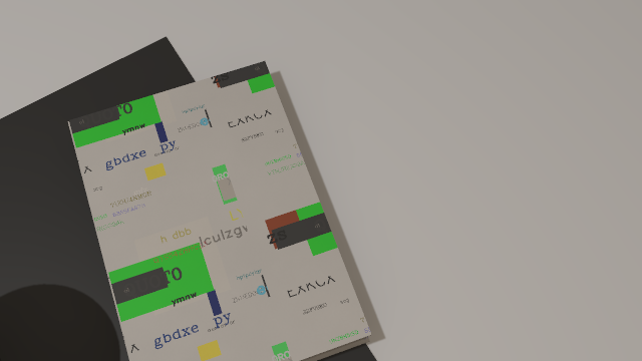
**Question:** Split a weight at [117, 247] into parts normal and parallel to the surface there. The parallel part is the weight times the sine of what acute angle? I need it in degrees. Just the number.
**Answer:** 0

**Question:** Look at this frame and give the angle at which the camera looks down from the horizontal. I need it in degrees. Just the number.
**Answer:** 66

